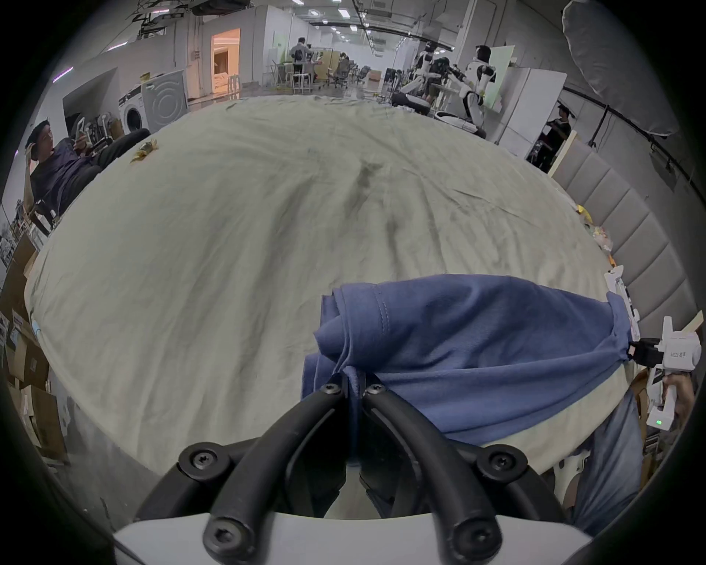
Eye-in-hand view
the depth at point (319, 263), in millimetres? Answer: 156 mm
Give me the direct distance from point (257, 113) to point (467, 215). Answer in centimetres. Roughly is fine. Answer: 58 cm
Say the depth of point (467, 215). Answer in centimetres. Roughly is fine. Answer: 24 cm
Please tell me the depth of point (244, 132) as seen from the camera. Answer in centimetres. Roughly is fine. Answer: 31 cm
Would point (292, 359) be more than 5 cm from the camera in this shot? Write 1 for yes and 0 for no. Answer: 1
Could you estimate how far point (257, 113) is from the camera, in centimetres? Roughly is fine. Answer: 41 cm
